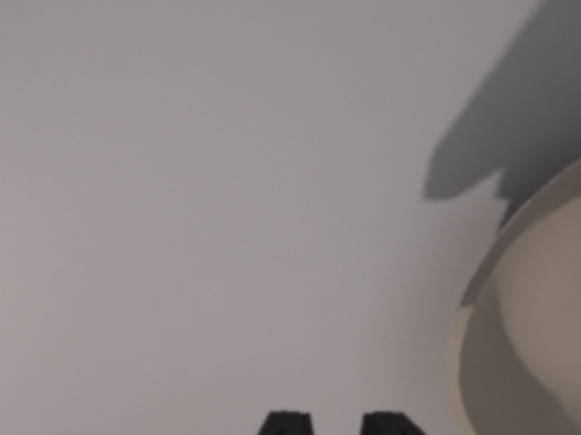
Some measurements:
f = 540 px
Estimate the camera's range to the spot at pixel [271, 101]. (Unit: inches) About 4.3in
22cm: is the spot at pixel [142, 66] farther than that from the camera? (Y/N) N
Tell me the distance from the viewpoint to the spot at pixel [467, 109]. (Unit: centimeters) About 11.4cm
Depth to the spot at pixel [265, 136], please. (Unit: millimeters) About 111mm
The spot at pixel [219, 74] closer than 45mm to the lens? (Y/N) N
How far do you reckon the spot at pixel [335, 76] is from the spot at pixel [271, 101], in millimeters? About 13mm
